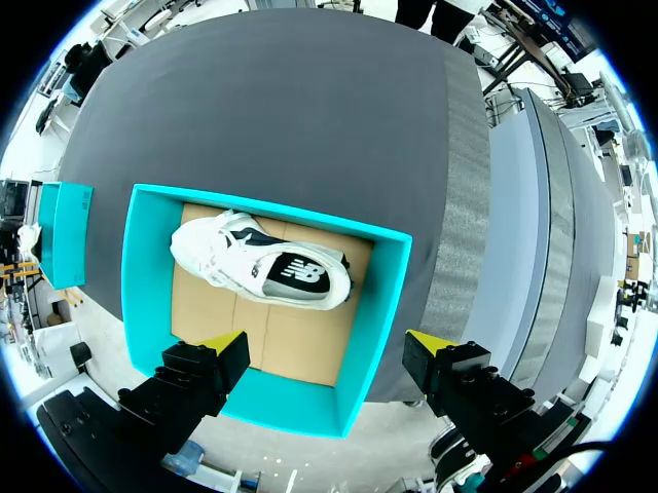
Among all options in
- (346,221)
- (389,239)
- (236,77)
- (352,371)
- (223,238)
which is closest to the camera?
(346,221)

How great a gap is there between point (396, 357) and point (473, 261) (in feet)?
0.811

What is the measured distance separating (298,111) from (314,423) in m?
0.528

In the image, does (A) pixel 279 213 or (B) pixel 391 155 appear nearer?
(A) pixel 279 213

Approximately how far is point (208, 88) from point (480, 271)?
0.722 meters

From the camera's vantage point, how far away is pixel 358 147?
34.9 centimetres

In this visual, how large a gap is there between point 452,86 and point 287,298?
0.591 meters

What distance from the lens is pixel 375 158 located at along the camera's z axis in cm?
35.0

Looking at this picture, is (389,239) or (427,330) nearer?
(389,239)

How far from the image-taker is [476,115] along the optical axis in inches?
13.92

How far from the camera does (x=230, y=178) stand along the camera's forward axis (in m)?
0.344

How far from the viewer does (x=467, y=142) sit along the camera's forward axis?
0.356 m

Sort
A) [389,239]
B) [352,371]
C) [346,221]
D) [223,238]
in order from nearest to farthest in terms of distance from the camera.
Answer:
1. [346,221]
2. [389,239]
3. [223,238]
4. [352,371]

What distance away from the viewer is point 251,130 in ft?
1.120

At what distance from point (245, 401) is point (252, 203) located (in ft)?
0.959

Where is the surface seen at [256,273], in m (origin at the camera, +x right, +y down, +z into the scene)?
(-0.079, 0.025, 0.233)

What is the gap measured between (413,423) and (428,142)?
70.98 inches

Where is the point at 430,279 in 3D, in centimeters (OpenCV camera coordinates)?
(18.8, 5.1, 36.4)

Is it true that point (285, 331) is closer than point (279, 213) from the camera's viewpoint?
No

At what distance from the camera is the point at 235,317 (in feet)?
1.152

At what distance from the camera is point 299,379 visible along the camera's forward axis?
35.9cm

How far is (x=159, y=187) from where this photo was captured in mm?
206

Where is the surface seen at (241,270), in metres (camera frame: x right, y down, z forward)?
(-0.101, 0.022, 0.239)
